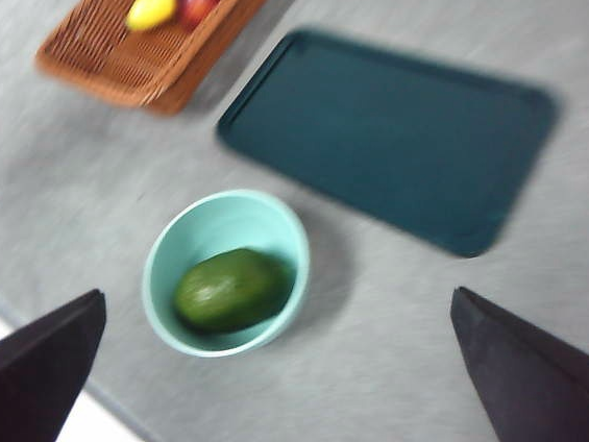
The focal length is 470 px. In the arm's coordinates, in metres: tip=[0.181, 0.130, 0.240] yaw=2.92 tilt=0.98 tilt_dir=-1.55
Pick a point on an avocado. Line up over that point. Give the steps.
Avocado: at (239, 288)
Spot straight below the gripper: (395, 416)
Error right in the image ≈ -0.089 m
Error up in the image ≈ 0.076 m
Image right, in the arm's axes = (cos(yaw), sin(yaw)) = (cos(2.92), sin(2.92)) = (-0.976, 0.220)
Image up, in the arm's axes = (-sin(yaw), cos(yaw)) = (-0.220, -0.976)
Move = error right × image right + error up × image up = -0.089 × (-0.976, 0.220) + 0.076 × (-0.220, -0.976) = (0.070, -0.094) m
Target = tip + move = (0.181, 0.130) + (0.070, -0.094) = (0.251, 0.036) m
Distance to move = √(0.070² + (-0.094)²) = 0.117 m
Already lined up (within 0.02 m)? 0.117 ≥ 0.02, so no
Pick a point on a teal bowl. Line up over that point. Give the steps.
Teal bowl: at (231, 220)
Spot straight below the gripper: (395, 416)
Error right in the image ≈ -0.105 m
Error up in the image ≈ 0.139 m
Image right, in the arm's axes = (cos(yaw), sin(yaw)) = (cos(2.92), sin(2.92)) = (-0.976, 0.220)
Image up, in the arm's axes = (-sin(yaw), cos(yaw)) = (-0.220, -0.976)
Move = error right × image right + error up × image up = -0.105 × (-0.976, 0.220) + 0.139 × (-0.220, -0.976) = (0.072, -0.159) m
Target = tip + move = (0.181, 0.130) + (0.072, -0.159) = (0.253, -0.029) m
Distance to move = √(0.072² + (-0.159)²) = 0.175 m
Already lined up (within 0.02 m)? 0.175 ≥ 0.02, so no
